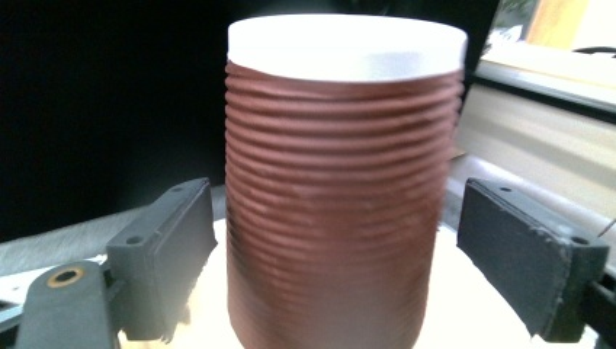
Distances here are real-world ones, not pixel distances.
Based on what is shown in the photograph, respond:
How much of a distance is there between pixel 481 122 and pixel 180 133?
145.2 cm

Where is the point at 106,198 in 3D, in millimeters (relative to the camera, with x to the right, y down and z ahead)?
(-827, 101, 1295)

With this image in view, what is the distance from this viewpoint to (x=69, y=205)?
1251mm

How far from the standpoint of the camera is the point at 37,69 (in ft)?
3.23

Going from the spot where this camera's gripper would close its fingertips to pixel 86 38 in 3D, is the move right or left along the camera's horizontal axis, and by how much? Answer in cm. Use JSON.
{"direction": "left", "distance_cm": 71.3}

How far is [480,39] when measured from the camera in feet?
3.94

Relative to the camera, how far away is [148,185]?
4.368 feet

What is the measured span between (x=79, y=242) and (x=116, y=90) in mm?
704

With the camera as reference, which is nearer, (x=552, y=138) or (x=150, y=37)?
(x=150, y=37)

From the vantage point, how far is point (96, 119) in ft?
3.70

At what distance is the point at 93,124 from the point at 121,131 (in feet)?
0.29

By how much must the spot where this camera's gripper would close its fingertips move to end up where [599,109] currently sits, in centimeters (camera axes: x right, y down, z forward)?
(83.2, -19.2, 79.2)

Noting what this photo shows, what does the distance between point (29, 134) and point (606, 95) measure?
199.3 cm

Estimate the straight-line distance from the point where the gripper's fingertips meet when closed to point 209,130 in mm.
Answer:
1282

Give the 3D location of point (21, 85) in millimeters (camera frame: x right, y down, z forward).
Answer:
(-900, -280, 987)

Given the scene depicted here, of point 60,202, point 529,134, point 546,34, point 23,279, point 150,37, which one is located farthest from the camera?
point 546,34

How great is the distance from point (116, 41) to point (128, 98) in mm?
192

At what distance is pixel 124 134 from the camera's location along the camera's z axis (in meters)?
1.19

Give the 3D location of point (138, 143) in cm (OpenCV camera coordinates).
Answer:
(-65.8, -12.0, 122.7)

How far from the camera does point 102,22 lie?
3.263 feet

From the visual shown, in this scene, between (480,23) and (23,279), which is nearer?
(23,279)

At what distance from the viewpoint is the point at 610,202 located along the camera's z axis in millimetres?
1242

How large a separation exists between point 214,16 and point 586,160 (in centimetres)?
155.2

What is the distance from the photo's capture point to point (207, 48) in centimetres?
115.0

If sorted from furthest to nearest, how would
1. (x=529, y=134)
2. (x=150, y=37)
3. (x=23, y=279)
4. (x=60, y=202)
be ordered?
(x=529, y=134) > (x=60, y=202) > (x=150, y=37) > (x=23, y=279)

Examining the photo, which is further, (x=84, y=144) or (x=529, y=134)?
(x=529, y=134)

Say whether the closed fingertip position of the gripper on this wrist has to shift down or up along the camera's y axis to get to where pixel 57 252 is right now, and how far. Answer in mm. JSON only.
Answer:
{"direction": "down", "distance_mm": 324}
